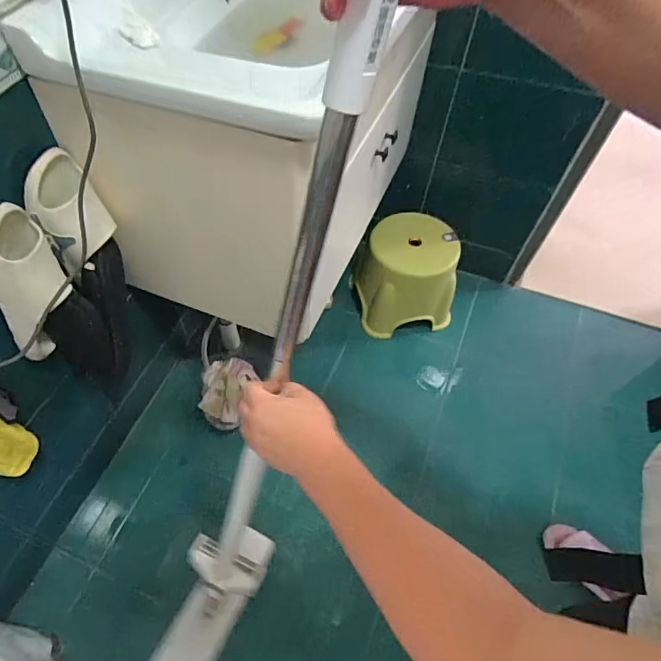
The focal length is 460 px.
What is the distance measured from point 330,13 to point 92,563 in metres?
1.278

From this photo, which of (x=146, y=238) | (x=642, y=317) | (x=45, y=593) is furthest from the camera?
(x=642, y=317)

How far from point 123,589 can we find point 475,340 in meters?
1.297

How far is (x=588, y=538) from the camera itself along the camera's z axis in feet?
3.839

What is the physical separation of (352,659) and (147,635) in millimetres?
514

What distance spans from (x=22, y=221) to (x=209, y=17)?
1.758ft

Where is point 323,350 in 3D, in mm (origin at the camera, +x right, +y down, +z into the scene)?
(-31, 70, 1493)

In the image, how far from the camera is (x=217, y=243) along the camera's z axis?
935 mm

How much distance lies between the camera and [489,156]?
1478mm

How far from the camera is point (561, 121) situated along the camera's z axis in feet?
4.617

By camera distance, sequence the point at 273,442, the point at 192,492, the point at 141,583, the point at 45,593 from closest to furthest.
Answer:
the point at 273,442 < the point at 45,593 < the point at 141,583 < the point at 192,492

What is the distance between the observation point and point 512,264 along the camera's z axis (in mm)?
1679

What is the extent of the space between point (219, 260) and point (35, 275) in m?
0.371

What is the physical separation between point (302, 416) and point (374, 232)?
3.559 ft

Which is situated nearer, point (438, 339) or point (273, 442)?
point (273, 442)

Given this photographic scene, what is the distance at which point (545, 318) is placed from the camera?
166.1 centimetres

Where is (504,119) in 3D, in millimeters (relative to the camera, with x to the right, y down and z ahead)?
(470, -579, 1400)

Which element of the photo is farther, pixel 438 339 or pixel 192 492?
pixel 438 339

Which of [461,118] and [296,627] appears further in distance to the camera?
[461,118]

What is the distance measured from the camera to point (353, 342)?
152.1cm

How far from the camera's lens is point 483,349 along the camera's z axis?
162.7 centimetres

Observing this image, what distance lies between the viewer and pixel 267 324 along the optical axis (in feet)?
3.560

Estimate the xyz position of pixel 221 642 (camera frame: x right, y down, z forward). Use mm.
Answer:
(-262, 746, 1029)
